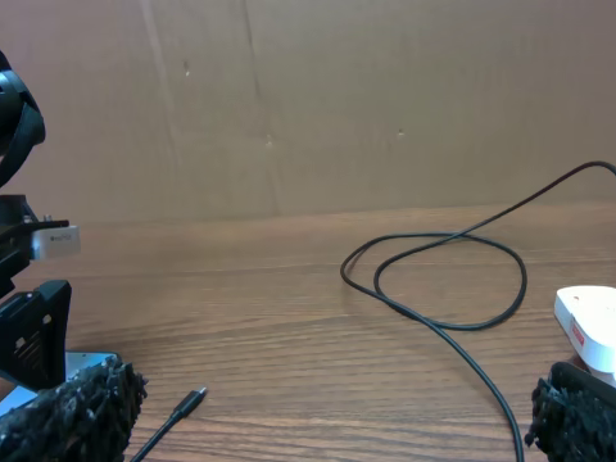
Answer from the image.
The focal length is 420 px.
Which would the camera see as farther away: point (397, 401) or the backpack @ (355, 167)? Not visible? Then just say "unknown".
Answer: unknown
Report the depth value at point (515, 75). Give it in centimetres.
Answer: 51.7 centimetres
Give the pixel coordinates of the brown cardboard wall. Not visible? Then just say "unknown".
Answer: (385, 89)
Which has the lower depth value, point (177, 313) or point (10, 335)?
Answer: point (10, 335)
